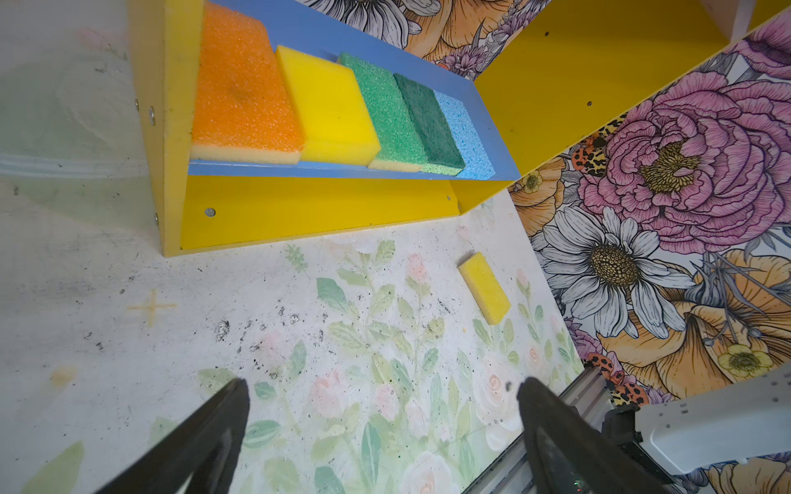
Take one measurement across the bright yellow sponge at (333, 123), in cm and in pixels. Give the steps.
Actual span ~ 8.7 cm
Edge pixels: (317, 57), (343, 163)
Apparent span = sqrt((343 - 317)**2 + (163 - 57)**2) = 109 px
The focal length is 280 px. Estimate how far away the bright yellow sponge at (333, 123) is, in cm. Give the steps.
Depth = focal length * actual span / apparent span = 280 * 8.7 / 109 = 22.3 cm
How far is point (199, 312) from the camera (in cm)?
26.3
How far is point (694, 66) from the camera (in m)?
0.330
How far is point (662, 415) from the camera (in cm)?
35.8
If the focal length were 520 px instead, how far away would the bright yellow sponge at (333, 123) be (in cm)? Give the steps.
Depth = focal length * actual span / apparent span = 520 * 8.7 / 109 = 41.5 cm
